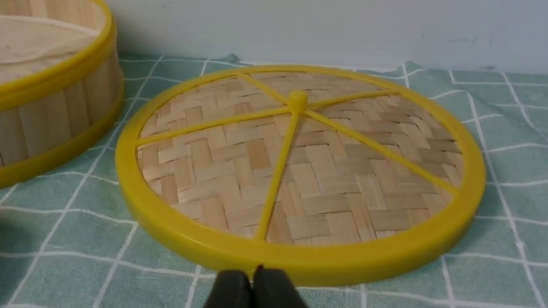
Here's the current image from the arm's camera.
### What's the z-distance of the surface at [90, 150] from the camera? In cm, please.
43.8 cm

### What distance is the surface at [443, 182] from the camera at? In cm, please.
38.1 cm

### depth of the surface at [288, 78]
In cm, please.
49.7 cm

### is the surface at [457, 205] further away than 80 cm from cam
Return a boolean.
false

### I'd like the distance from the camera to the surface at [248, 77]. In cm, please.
49.5 cm

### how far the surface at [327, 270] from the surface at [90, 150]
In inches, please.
8.4 in

